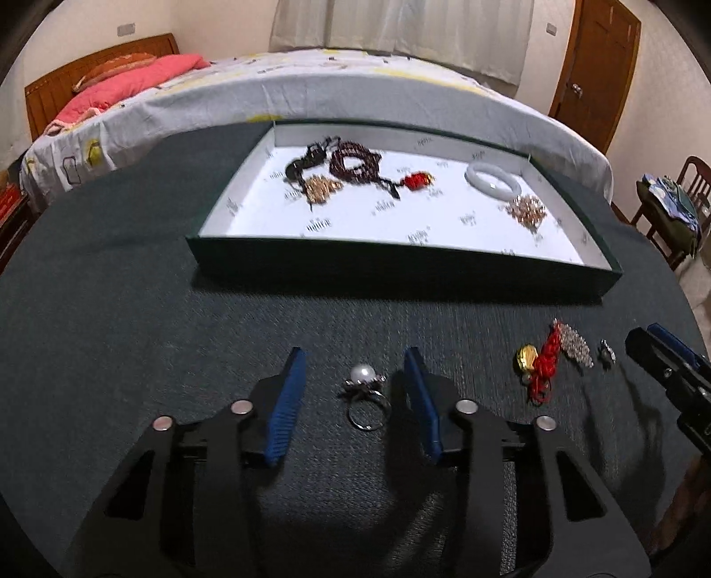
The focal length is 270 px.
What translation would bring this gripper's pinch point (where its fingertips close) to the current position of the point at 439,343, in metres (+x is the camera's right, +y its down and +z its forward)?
(0.046, -0.005, 0.012)

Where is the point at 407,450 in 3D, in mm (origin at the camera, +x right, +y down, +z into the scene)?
(23, 73, 106)

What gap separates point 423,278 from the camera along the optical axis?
0.155 metres

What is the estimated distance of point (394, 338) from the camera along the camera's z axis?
0.142 m

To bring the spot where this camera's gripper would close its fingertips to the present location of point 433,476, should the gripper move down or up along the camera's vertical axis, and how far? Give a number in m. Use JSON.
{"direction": "down", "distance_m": 0.050}

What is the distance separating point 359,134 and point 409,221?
14.3 cm

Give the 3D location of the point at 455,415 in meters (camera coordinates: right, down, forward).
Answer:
(0.030, 0.039, 0.073)

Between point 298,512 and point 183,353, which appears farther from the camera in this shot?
point 183,353

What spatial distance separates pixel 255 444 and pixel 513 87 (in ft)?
7.301

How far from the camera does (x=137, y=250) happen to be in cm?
16.6

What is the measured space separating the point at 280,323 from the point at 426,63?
1.685 m

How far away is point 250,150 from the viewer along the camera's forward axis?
215 mm

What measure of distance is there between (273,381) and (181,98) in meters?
0.633

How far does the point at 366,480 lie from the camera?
96 millimetres

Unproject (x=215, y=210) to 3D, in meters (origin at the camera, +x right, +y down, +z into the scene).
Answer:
(-0.094, -0.052, 0.162)

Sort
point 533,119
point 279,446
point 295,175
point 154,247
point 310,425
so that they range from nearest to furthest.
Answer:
point 279,446
point 310,425
point 154,247
point 295,175
point 533,119

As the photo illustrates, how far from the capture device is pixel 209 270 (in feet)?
0.495

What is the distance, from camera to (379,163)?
0.262 meters

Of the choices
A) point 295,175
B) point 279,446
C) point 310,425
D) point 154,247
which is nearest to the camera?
point 279,446

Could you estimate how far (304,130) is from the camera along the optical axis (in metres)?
0.268

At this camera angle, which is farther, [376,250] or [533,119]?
[533,119]

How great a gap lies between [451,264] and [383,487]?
11.8cm

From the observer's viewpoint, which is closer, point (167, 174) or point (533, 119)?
point (167, 174)

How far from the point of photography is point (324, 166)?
0.252 meters

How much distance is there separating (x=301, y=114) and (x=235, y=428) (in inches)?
20.11

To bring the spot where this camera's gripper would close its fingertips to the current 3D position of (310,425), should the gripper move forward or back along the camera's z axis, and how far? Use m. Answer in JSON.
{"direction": "back", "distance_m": 0.020}

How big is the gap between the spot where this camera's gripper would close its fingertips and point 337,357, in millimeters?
9
